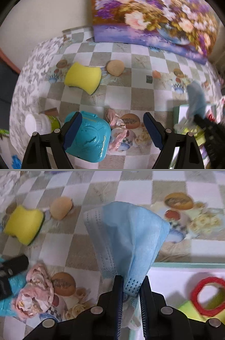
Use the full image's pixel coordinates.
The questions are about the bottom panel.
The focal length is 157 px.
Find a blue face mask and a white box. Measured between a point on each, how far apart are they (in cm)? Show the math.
Blue face mask: at (126, 235), depth ≈ 11.2 cm
White box: at (224, 266), depth ≈ 18.0 cm
Offset across the image ≈ 13.4 cm
Depth offset = 18.0 - 11.2 = 6.8 cm
Total distance = √(offset across the image² + depth offset²) = √(13.4² + 6.8²) = 15.0 cm
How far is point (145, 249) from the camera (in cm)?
11.2
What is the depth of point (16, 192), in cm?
37.8
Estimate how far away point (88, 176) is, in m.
0.331
